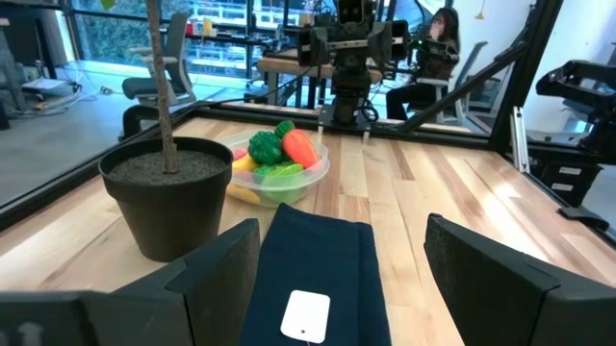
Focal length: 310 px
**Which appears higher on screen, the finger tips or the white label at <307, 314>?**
the finger tips

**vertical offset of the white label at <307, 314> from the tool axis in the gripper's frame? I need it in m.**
0.142 down

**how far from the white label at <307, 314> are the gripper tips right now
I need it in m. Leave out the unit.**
0.180

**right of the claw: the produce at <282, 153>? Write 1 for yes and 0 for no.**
0

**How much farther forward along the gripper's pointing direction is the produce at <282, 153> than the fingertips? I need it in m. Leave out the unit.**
0.342

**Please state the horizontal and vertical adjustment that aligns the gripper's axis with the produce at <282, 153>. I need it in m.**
0.053 left and 0.068 down

